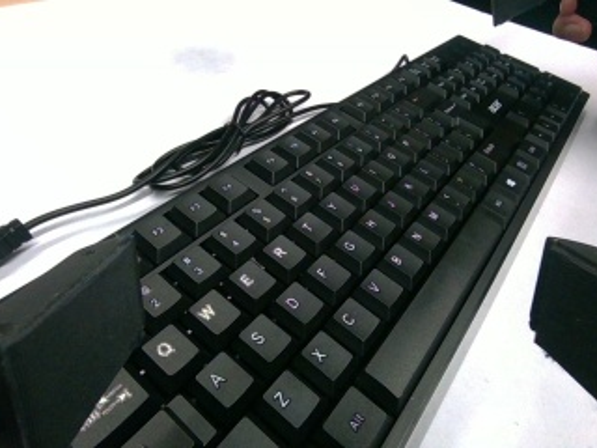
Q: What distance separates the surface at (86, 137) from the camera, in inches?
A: About 8.9 in.
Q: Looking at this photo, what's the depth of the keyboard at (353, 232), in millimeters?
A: The depth is 182 mm.
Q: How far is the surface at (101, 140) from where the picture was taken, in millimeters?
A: Maybe 226 mm.
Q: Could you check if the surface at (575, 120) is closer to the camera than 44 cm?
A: Yes
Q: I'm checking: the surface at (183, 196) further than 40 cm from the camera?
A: No
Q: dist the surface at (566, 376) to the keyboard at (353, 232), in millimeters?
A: Around 105 mm.
